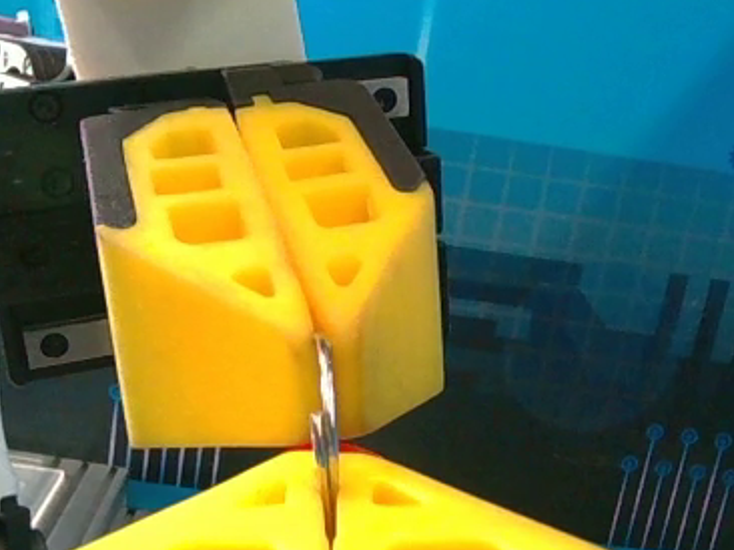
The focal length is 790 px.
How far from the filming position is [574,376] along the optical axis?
2.721ft

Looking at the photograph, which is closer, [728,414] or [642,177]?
[642,177]

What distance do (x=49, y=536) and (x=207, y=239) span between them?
27.15 inches

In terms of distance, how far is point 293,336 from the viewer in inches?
3.74

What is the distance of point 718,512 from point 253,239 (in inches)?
35.76

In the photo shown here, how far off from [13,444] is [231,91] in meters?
0.787

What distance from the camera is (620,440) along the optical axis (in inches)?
33.62

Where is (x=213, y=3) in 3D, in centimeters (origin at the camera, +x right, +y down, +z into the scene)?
(-3.2, -5.7, 15.9)

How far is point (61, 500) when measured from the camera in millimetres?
759

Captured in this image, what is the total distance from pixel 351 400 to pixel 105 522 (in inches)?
28.82

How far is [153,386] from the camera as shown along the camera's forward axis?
10.9 cm

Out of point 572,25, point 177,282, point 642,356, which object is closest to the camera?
point 177,282

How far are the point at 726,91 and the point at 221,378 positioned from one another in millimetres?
772

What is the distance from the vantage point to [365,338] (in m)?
0.097

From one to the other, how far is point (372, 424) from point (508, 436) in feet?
2.532

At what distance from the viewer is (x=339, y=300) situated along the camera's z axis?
10.0cm

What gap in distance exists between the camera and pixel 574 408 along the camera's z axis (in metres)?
0.840

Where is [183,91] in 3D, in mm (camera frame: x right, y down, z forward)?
(-37, -37, 155)

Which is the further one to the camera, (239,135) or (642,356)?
(642,356)

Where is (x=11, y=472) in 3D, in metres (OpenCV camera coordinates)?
(-0.224, 0.124, 0.491)

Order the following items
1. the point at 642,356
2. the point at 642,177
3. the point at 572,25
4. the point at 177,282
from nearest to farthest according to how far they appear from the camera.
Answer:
the point at 177,282, the point at 572,25, the point at 642,177, the point at 642,356

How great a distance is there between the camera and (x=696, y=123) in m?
0.764

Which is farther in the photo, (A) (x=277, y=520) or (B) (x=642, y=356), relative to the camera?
(B) (x=642, y=356)
